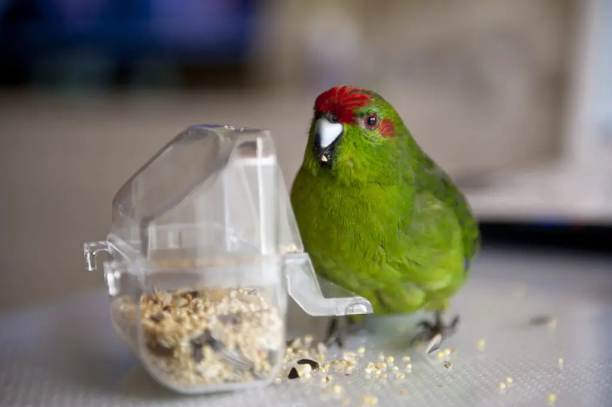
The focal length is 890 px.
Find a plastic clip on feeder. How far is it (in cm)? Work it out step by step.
Position in the image: (209, 262)
Edges: (202, 125), (219, 389)
Size in the image = √((219 − 202)² + (389 − 125)²) = 265 px
True size ≈ 10.5 cm
Depth = focal length × true size / size in the image = 890 × 10.5 / 265 = 35.3 cm
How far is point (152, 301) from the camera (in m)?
0.352
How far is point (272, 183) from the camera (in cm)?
35.4
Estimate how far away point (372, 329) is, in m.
0.450
